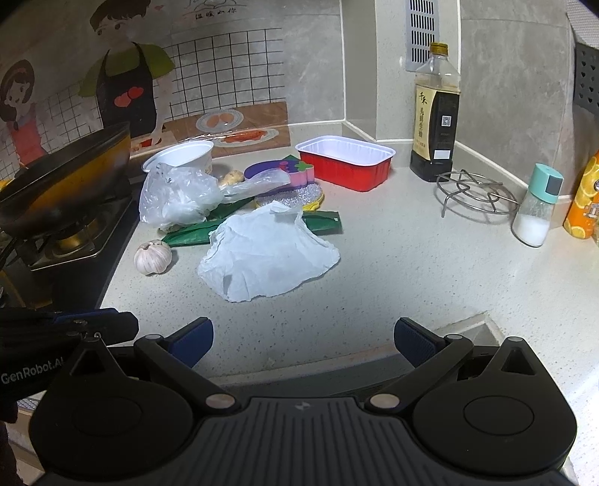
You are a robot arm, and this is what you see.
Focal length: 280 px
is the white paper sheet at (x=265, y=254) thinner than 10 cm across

no

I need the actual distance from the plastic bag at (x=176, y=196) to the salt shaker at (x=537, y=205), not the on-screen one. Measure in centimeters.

50.3 cm

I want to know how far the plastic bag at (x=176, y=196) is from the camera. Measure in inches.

13.6 in

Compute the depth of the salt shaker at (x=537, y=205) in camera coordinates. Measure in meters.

0.284 m

